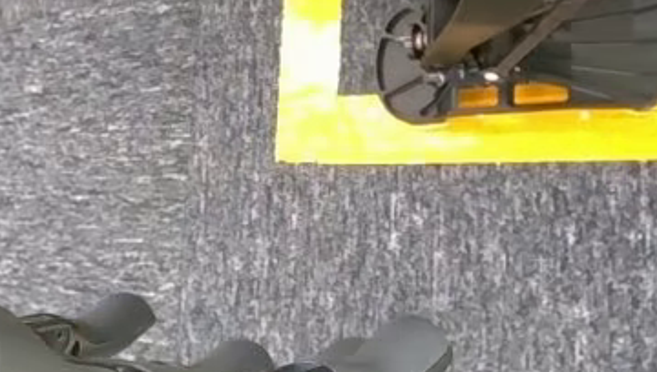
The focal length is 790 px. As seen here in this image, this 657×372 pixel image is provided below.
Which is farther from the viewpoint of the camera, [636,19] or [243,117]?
[243,117]

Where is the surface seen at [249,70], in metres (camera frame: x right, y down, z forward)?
(-0.082, -0.118, 0.792)

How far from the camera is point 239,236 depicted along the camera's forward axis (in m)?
0.778

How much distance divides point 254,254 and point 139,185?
17.0cm

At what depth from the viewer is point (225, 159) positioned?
0.795 m

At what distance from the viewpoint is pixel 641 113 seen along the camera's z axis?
2.028 feet

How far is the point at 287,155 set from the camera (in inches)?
29.99

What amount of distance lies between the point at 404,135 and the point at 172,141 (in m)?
0.264

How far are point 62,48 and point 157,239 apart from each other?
286 millimetres

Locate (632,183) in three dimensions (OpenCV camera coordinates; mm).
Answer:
(224, -3, 618)

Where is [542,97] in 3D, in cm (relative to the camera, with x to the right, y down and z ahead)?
(16.5, -7.0, 63.7)

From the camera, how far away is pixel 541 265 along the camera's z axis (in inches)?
25.28

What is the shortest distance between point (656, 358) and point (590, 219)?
0.108 m

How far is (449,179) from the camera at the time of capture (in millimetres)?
684

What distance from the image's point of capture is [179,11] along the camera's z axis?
84.5 centimetres

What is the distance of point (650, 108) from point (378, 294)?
26.3 centimetres

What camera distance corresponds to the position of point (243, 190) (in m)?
0.780

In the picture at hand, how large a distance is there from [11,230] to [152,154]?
0.238 metres

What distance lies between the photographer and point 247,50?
0.797 metres
